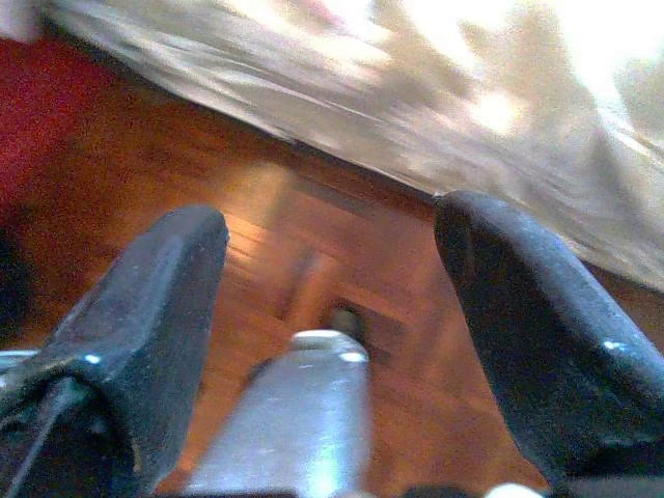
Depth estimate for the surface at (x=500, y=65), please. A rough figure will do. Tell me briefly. About 26 centimeters from the camera.
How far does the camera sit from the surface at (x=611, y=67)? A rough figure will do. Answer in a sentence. It's roughly 24 centimeters from the lens.
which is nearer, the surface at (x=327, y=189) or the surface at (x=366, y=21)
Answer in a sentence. The surface at (x=366, y=21) is closer.
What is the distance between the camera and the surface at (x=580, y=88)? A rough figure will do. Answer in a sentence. Its depth is about 26 centimeters.
